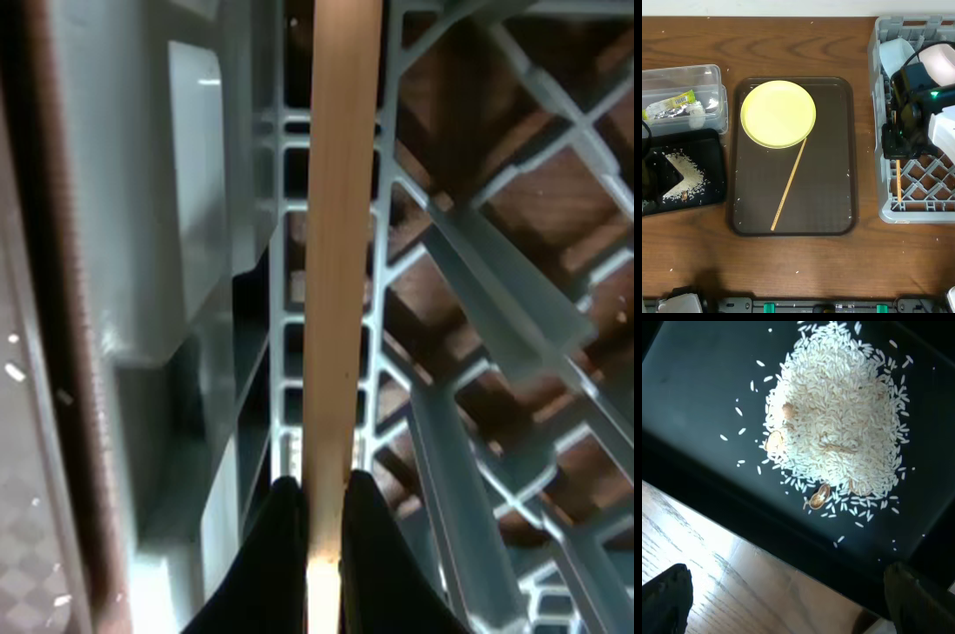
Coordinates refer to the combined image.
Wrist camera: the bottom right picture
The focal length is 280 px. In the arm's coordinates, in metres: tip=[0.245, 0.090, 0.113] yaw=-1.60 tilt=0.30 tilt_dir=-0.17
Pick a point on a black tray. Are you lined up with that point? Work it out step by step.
Black tray: at (663, 381)
Going straight down, the gripper lands at: (779, 497)
Gap right in the image: about -0.081 m
Gap up in the image: about 0.084 m
Image right, in the arm's axes = (cos(yaw), sin(yaw)) = (cos(-1.60), sin(-1.60)) = (-0.029, -1.000)
Image up, in the arm's axes = (-sin(yaw), cos(yaw)) = (1.000, -0.029)
Move = gap right * image right + gap up * image up = -0.081 * (-0.029, -1.000) + 0.084 * (1.000, -0.029) = (0.086, 0.079) m
Goal = tip + move = (0.245, 0.090) + (0.086, 0.079) = (0.331, 0.169) m
Length of the move = sqrt(0.086^2 + 0.079^2) = 0.117 m
Lined up (within 0.02 m)? 0.117 >= 0.02, so no
